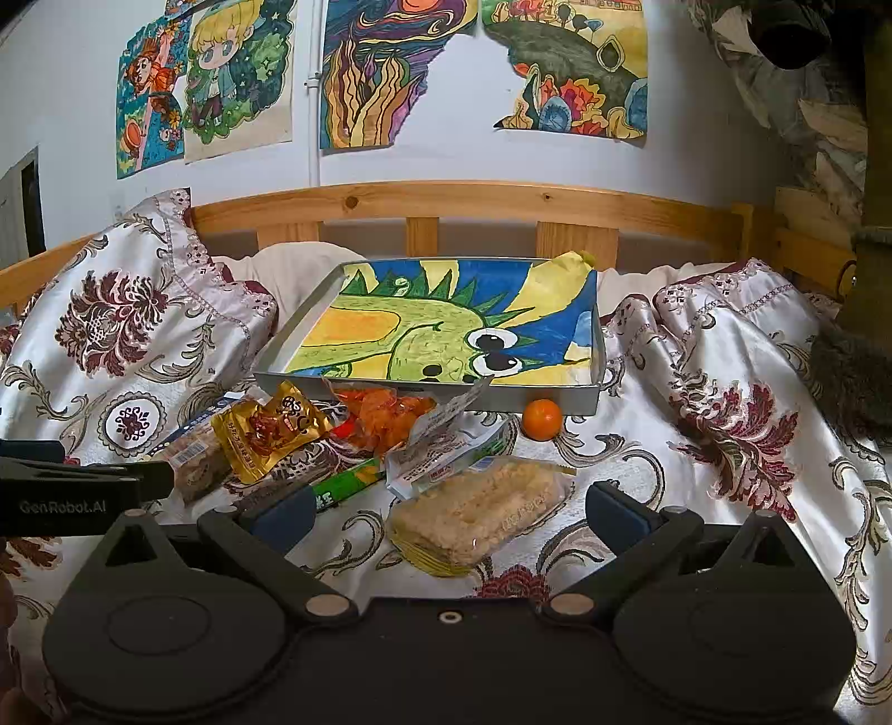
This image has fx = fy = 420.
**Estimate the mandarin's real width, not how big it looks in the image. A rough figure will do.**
35mm

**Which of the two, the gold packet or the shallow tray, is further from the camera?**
the shallow tray

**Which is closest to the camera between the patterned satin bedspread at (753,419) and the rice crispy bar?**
the rice crispy bar

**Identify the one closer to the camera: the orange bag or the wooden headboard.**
the orange bag

